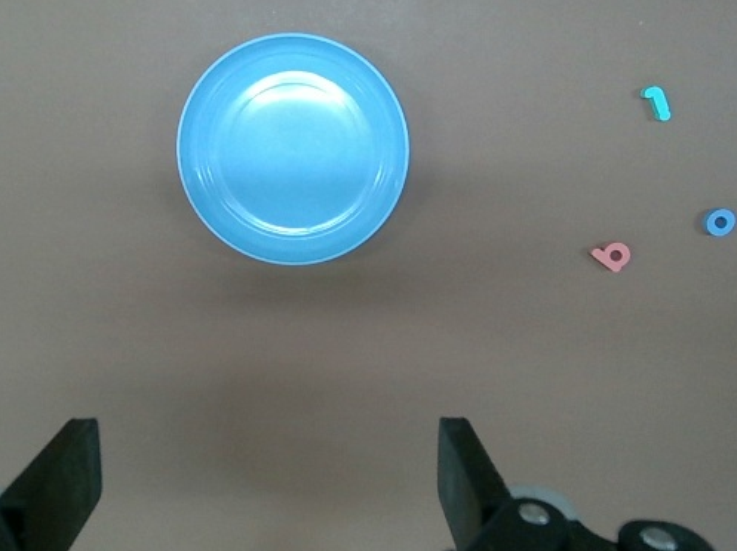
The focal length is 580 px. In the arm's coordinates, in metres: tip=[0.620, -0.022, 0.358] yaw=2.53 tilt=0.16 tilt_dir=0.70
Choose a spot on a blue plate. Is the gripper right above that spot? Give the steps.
Blue plate: pixel (294, 132)
Going straight down, the gripper lands at: (311, 186)
Offset right in the picture ≈ -0.014 m
Offset up in the picture ≈ 0.049 m
Picture right, in the arm's axes = (cos(yaw), sin(yaw)) = (cos(2.53), sin(2.53)) = (-0.819, 0.574)
Picture up, in the arm's axes = (-sin(yaw), cos(yaw)) = (-0.574, -0.819)
Move = offset right × picture right + offset up × picture up = -0.014 × (-0.819, 0.574) + 0.049 × (-0.574, -0.819) = (-0.017, -0.048) m
Target = tip + move = (0.620, -0.022) + (-0.017, -0.048) = (0.603, -0.070) m
Distance to move = √((-0.017)² + (-0.048)²) = 0.051 m
Lined up (within 0.02 m)? 0.051 ≥ 0.02, so no
